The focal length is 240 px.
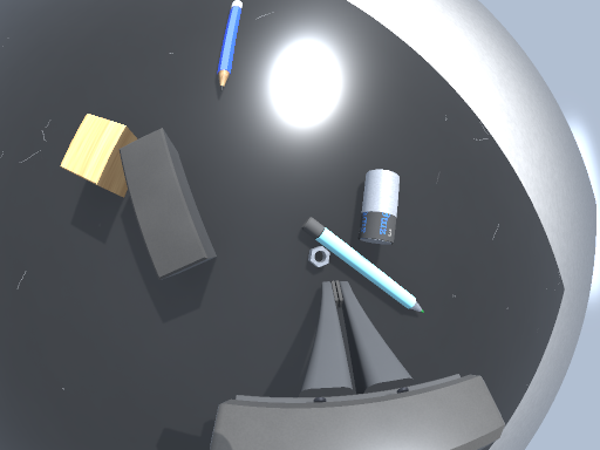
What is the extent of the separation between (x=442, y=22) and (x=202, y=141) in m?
2.329

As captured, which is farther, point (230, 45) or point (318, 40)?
point (318, 40)

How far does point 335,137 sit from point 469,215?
160 millimetres

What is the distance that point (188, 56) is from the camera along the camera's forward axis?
0.163m

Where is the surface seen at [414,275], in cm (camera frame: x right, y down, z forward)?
(9.6, 4.3, 18.7)

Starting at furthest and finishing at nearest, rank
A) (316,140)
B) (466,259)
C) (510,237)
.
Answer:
(510,237)
(466,259)
(316,140)

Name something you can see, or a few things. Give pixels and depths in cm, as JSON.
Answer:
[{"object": "pen", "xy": [360, 263], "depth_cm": 16.6}, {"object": "nut", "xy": [325, 258], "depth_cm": 16.6}, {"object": "battery", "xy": [380, 208], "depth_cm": 15.8}, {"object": "block", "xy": [164, 205], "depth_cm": 11.3}, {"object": "pencil", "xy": [229, 43], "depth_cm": 16.2}]

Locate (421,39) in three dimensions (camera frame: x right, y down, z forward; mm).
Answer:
(807, -1236, 1151)

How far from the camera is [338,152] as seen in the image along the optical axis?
183mm

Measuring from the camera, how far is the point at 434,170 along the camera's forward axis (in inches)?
8.04

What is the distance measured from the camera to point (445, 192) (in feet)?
0.672

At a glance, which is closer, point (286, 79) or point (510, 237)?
point (286, 79)

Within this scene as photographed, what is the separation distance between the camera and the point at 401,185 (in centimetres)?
19.3

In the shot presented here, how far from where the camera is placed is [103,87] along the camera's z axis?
144 millimetres

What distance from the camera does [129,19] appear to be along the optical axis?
151 mm

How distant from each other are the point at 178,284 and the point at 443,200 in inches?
9.19

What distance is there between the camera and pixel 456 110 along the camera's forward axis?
8.88 inches

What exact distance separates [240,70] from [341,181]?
0.126 metres
